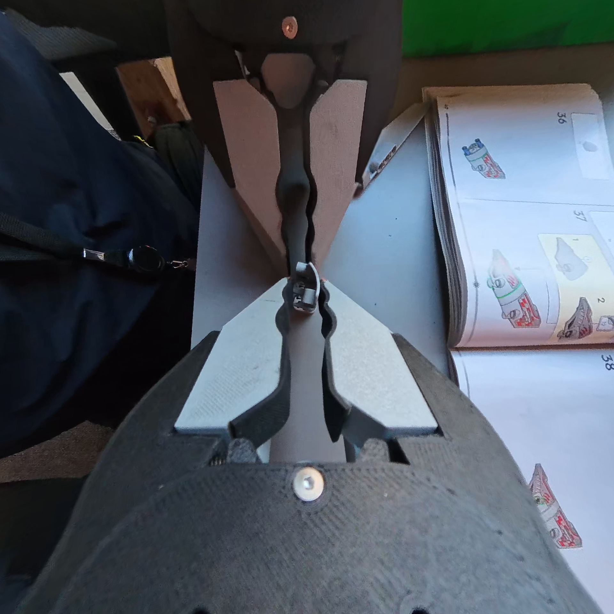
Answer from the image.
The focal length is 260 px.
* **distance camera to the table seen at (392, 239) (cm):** 18.2
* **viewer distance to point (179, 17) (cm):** 9.5
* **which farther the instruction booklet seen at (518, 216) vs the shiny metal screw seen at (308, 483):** instruction booklet
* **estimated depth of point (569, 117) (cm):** 19.0
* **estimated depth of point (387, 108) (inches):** 4.6
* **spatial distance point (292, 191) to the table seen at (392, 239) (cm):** 8.0
